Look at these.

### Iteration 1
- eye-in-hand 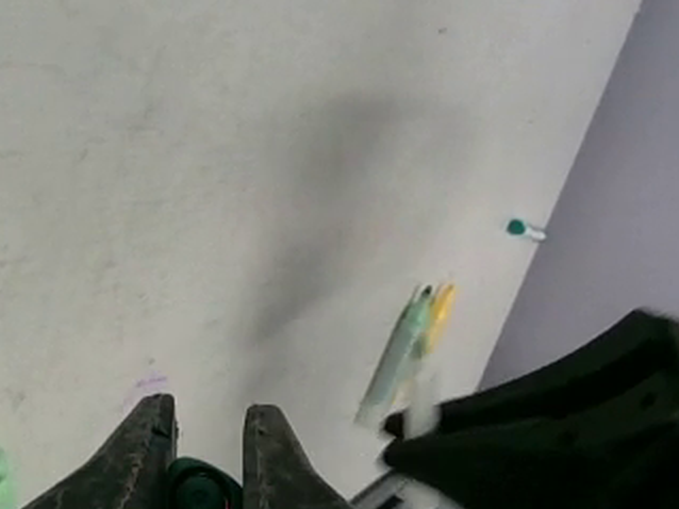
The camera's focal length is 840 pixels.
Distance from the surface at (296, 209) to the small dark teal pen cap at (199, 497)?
about 9.8 inches
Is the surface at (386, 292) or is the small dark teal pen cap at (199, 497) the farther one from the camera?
the surface at (386, 292)

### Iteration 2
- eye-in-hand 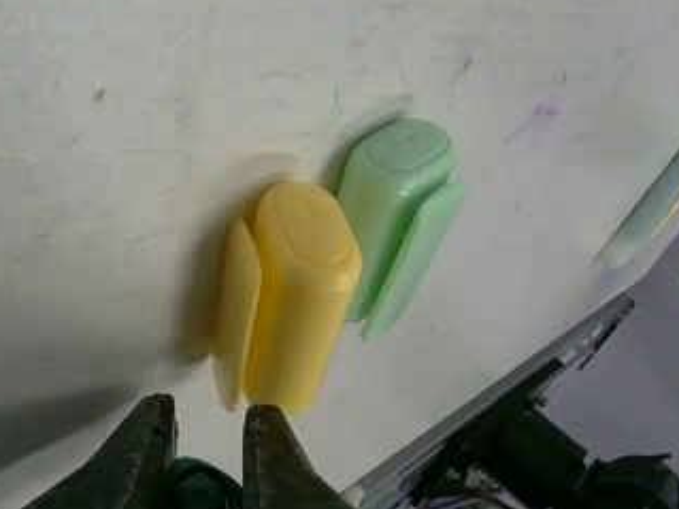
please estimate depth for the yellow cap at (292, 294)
about 5.2 inches
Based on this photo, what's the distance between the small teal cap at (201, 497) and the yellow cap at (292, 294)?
about 1.4 inches
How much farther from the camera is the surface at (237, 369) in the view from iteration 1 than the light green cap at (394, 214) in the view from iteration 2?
8.9 inches
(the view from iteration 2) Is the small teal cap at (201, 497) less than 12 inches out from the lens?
yes
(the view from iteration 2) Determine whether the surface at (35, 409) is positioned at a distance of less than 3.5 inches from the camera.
no
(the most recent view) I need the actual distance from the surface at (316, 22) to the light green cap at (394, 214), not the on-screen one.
about 1.6 inches
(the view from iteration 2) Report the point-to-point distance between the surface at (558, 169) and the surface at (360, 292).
about 5.6 inches
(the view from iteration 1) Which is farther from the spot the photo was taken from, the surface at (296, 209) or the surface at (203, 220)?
the surface at (296, 209)
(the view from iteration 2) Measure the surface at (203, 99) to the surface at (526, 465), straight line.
about 21.3 inches
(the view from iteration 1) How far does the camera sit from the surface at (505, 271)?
about 29.7 inches
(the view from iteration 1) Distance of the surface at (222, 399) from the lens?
about 14.7 inches
